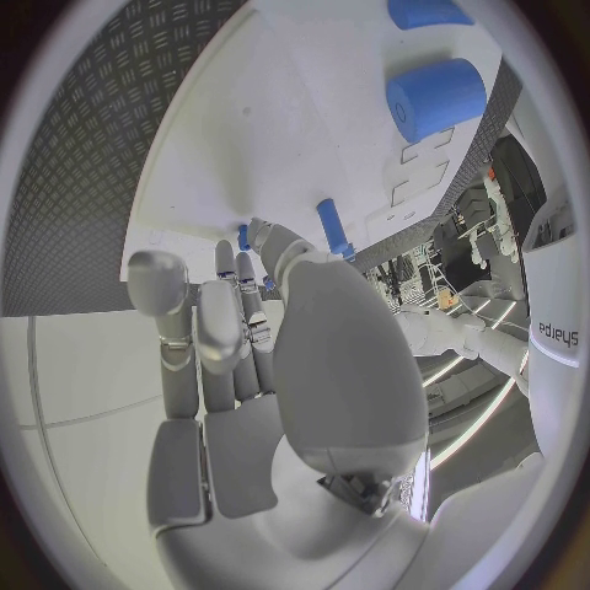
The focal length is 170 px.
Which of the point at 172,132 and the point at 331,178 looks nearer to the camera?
the point at 172,132

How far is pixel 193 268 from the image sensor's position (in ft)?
0.59

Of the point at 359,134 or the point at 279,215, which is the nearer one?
the point at 359,134

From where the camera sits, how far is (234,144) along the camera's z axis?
7.4cm

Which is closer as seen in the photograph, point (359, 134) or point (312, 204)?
point (359, 134)

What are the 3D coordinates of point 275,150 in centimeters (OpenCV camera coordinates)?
(-0.9, -7.0, 8.6)

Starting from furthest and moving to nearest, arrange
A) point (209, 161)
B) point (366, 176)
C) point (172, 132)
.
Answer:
point (366, 176) > point (209, 161) > point (172, 132)

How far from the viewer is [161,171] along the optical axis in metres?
0.07

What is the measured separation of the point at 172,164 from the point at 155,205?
32mm

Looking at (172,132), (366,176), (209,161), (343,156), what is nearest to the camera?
(172,132)

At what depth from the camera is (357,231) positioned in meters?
0.24

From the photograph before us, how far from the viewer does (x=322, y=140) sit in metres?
0.09

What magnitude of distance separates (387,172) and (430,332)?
16.34 inches

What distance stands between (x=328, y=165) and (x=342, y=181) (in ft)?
0.08

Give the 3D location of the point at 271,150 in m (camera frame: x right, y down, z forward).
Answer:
(-0.011, -0.069, 0.085)

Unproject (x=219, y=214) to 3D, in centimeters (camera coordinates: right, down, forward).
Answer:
(-5.6, -5.0, 11.8)

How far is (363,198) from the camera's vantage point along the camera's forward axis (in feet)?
0.51

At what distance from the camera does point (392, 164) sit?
112 mm

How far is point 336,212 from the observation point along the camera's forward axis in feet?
0.44

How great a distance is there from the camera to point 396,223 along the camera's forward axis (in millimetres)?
244

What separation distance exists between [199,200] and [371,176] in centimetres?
14.4

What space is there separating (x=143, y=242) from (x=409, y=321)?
512 millimetres

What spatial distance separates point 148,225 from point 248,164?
84 millimetres
